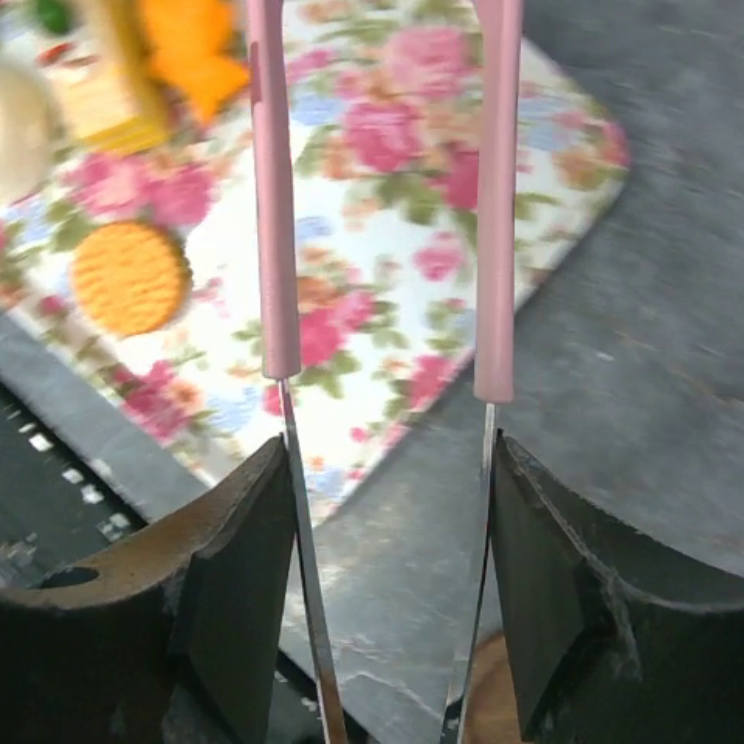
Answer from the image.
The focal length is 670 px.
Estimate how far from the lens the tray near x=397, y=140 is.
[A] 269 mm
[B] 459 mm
A
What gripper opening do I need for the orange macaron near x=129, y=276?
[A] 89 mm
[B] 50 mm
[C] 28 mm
B
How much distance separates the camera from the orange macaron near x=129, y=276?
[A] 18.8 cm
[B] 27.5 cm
B
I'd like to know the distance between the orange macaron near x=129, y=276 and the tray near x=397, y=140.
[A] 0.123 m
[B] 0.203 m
A
